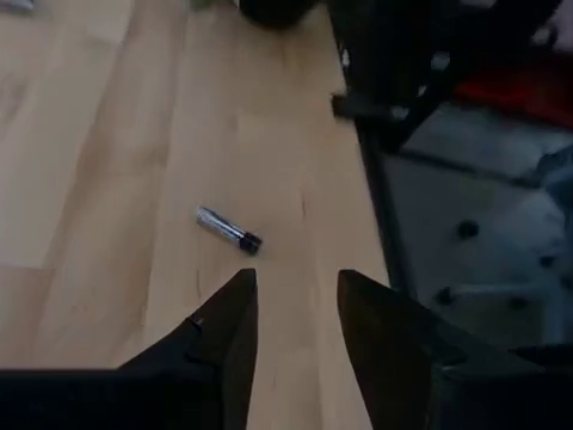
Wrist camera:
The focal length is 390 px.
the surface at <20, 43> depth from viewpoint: 249 mm.
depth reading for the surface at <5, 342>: 159 mm.
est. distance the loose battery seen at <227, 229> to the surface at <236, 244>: 10 mm.
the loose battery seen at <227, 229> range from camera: 227 mm.
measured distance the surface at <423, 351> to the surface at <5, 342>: 177 mm.
